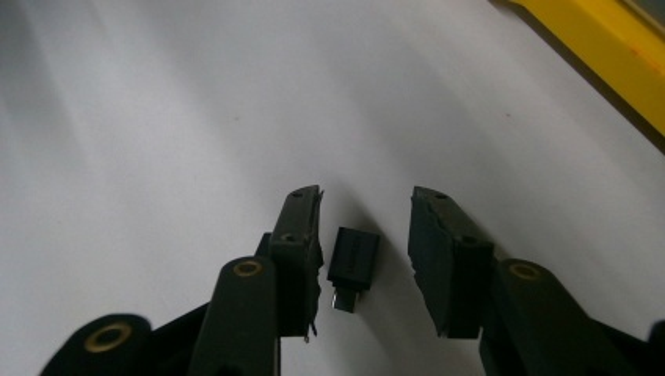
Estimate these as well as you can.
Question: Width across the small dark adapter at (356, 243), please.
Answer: 14 millimeters

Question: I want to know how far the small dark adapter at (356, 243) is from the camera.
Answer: 113 millimeters

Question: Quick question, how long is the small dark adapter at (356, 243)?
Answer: 26 millimeters

